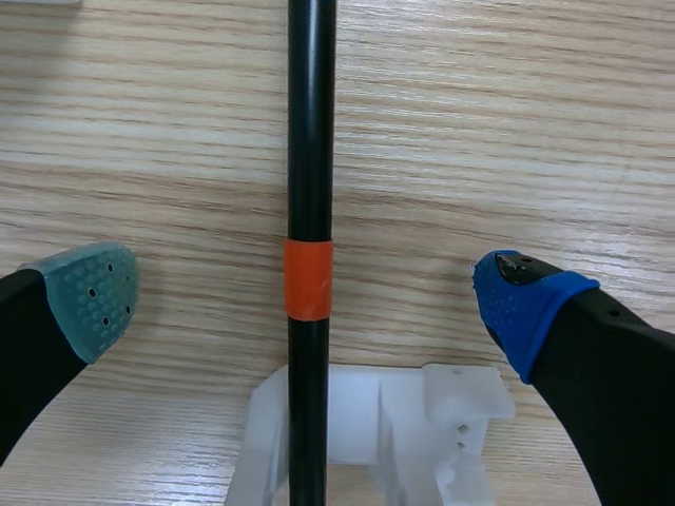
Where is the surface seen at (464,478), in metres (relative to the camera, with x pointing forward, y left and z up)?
(0.133, -0.039, -0.074)

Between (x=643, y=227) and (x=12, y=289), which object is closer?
(x=12, y=289)

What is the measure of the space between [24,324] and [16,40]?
0.09m

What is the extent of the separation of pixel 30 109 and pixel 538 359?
0.15 meters

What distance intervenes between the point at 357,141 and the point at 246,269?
0.06m

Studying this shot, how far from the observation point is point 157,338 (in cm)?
14.6

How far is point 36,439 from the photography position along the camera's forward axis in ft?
0.53

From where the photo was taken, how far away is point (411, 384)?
142 millimetres

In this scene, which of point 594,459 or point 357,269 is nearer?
point 594,459

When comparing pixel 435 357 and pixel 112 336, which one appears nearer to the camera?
pixel 112 336

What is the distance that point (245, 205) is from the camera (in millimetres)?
131

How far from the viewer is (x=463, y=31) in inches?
4.52

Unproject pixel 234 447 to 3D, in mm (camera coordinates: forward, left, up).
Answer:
(163, 44, -78)

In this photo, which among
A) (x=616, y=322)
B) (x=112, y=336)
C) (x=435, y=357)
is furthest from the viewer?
(x=435, y=357)

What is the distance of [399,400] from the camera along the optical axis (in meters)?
0.14

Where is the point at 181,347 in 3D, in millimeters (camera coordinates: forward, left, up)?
(147, 58, -35)

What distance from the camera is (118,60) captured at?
0.12 m

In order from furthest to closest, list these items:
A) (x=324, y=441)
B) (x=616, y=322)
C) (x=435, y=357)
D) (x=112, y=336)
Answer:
1. (x=435, y=357)
2. (x=324, y=441)
3. (x=112, y=336)
4. (x=616, y=322)

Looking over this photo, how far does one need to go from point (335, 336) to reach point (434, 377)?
37 mm

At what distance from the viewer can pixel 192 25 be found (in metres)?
0.11

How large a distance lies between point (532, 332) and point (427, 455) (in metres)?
0.06

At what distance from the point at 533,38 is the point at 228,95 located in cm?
8.9

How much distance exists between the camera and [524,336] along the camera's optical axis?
93mm
